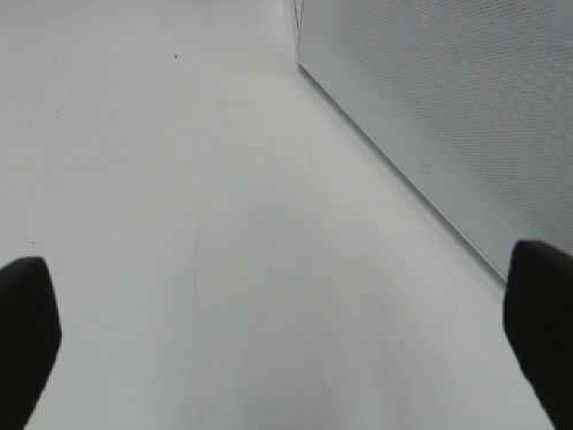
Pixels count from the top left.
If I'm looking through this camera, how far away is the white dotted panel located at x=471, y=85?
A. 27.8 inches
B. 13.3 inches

B. 13.3 inches

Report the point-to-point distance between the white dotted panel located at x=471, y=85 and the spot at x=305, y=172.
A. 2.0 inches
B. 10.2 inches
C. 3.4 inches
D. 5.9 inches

D. 5.9 inches

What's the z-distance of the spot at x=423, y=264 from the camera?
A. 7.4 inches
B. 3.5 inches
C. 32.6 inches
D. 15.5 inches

D. 15.5 inches

